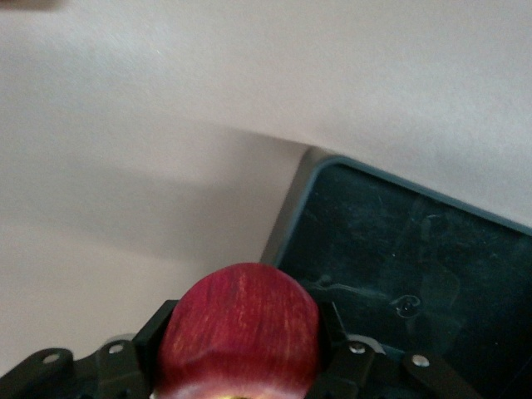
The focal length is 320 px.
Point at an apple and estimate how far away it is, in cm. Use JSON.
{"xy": [241, 337], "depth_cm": 10.3}
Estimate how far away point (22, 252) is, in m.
0.298
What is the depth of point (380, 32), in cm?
23.6
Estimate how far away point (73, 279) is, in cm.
30.6
